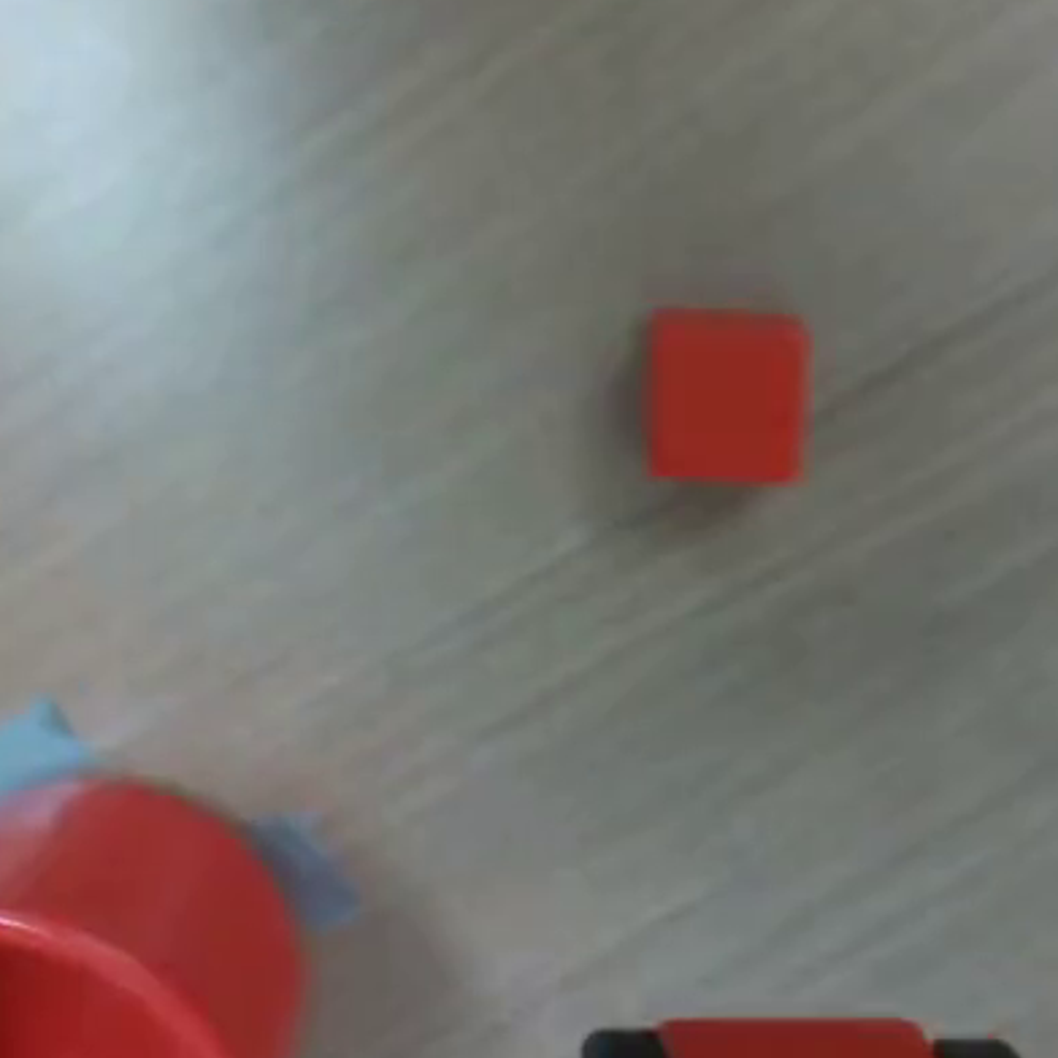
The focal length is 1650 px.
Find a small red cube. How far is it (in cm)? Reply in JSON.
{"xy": [729, 372], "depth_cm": 27.0}
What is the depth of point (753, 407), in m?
0.27
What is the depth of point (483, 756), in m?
0.32
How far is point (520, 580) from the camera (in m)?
0.31
